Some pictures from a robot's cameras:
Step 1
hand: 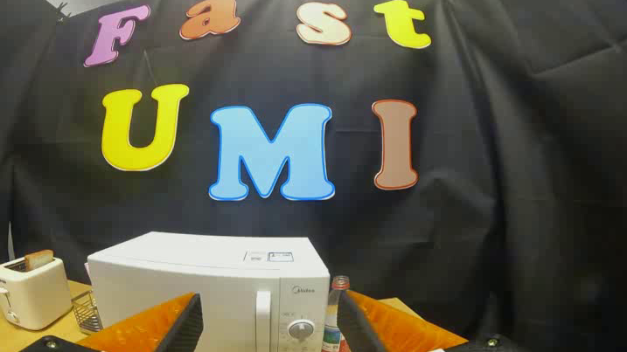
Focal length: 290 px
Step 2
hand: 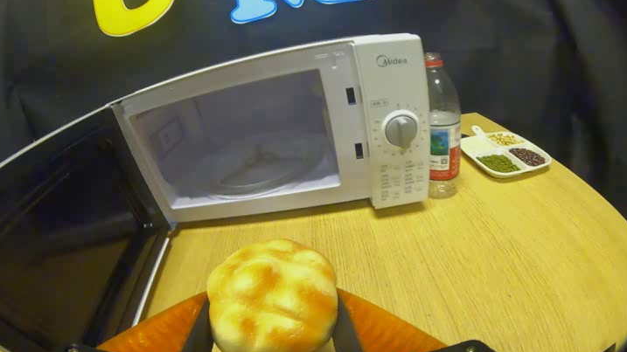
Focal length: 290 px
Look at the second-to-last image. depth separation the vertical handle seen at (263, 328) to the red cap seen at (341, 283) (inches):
2.7
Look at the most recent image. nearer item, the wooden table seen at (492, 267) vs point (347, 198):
wooden table seen at (492, 267)
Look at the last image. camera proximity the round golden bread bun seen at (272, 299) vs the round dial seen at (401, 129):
round golden bread bun
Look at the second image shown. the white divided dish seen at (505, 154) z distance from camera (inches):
16.4
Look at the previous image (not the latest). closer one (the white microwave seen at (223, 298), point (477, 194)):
white microwave seen at (223, 298)
